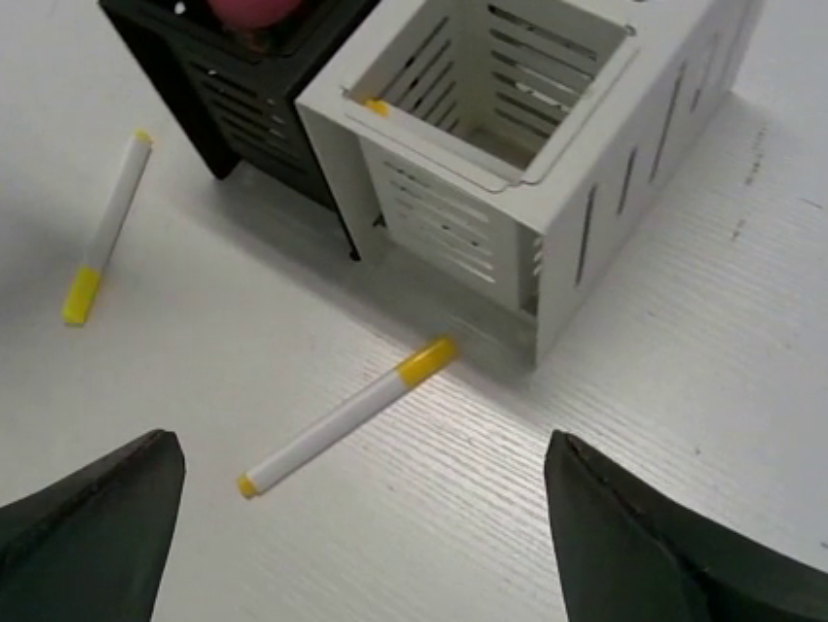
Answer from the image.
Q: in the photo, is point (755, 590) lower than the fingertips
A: Yes.
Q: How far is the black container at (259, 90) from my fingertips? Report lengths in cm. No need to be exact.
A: Around 20 cm, I'd say.
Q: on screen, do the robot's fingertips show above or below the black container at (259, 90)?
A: In the picture, the robot's fingertips are below the black container at (259, 90).
